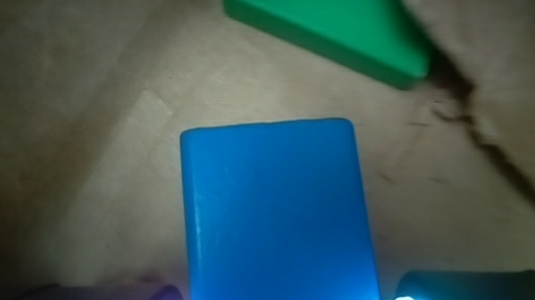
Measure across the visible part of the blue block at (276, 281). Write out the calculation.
Real size: about 3.9 cm
Edges: (191, 289), (375, 272)
Apparent size = sqrt((375 - 191)^2 + (289 - 272)^2) = 185 px
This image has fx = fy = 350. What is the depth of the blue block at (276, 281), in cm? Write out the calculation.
Distance from the camera = focal length * real size / apparent size = 350 * 3.9 / 185 = 7.4 cm
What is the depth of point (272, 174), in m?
0.076
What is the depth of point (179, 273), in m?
0.104
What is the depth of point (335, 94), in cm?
10.6
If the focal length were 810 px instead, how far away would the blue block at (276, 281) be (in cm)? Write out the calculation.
Distance from the camera = focal length * real size / apparent size = 810 * 3.9 / 185 = 17.1 cm
